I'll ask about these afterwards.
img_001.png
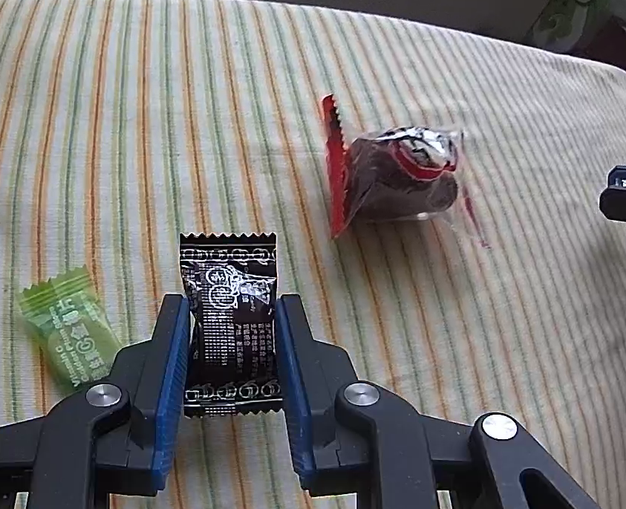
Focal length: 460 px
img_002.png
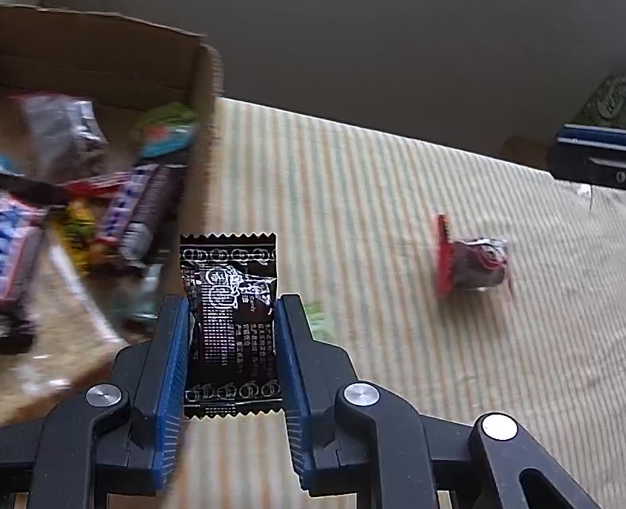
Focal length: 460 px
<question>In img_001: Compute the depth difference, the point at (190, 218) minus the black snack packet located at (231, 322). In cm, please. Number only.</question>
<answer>3.2</answer>
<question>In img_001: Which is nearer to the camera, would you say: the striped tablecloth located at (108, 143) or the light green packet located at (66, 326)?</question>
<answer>light green packet</answer>
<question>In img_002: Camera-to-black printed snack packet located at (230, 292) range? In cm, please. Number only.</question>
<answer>12.3</answer>
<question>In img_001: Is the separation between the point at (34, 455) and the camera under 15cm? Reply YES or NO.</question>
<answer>YES</answer>
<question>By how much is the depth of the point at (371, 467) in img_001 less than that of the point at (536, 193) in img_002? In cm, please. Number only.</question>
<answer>33.2</answer>
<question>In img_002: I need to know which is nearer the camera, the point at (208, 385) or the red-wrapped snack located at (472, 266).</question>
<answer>point at (208, 385)</answer>
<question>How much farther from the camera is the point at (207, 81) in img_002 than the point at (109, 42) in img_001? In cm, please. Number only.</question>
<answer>6.5</answer>
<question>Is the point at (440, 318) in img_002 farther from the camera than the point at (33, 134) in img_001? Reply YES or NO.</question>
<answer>YES</answer>
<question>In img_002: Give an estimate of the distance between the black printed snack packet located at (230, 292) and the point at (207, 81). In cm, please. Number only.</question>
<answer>16.0</answer>
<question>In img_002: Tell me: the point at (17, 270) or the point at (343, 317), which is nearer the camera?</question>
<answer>point at (17, 270)</answer>
